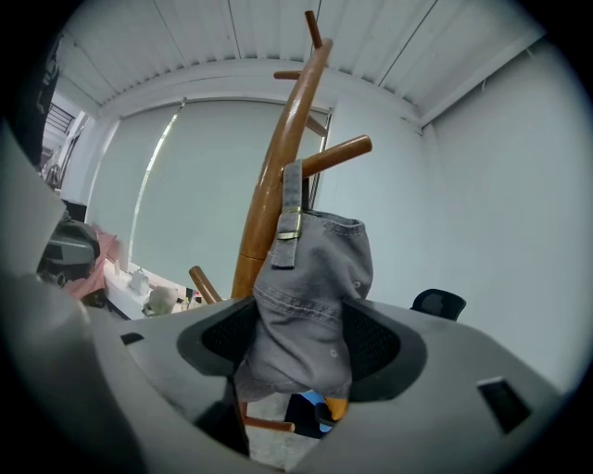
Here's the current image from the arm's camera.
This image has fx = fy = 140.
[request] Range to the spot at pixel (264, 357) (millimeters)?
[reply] 74 millimeters
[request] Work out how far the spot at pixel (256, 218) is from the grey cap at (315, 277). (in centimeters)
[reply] 7.7 centimeters
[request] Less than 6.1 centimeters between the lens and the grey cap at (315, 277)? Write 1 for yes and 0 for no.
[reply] 0
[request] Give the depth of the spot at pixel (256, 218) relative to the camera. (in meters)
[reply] 0.127 meters
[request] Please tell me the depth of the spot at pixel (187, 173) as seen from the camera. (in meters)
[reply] 1.096 meters
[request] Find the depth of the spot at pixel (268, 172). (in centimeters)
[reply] 13.0 centimeters
